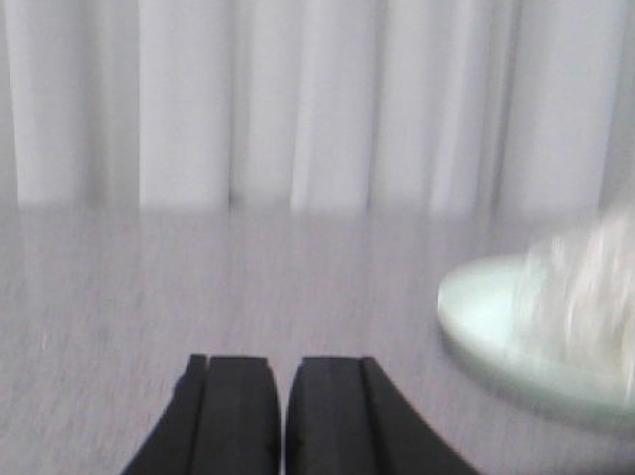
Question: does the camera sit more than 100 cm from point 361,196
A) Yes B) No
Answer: B

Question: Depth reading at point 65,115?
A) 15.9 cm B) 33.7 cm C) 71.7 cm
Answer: C

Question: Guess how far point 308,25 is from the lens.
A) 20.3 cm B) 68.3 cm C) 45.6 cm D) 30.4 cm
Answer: B

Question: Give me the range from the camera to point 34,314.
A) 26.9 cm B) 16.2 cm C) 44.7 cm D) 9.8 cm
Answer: C

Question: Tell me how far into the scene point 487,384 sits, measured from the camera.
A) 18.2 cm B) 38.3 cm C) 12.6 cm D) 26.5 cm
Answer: B

